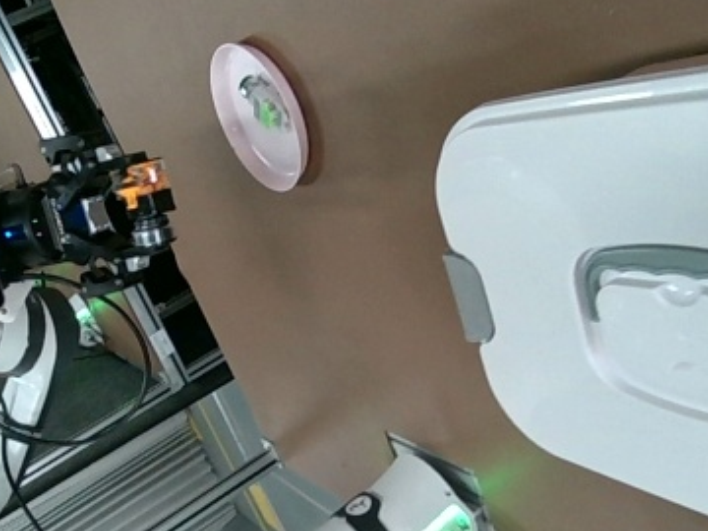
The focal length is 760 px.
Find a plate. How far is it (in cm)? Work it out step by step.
Location: (256, 103)
Endpoints: (231, 43), (289, 189)
Size in pixels = √((289 - 231)² + (189 - 43)²) = 157 px
Physical size ≈ 18.2 cm
Distance from the camera = focal length · physical size / size in pixels = 760 · 18.2 / 157 = 88.1 cm
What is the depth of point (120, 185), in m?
0.55
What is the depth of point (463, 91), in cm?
62.8
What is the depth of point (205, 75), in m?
1.01
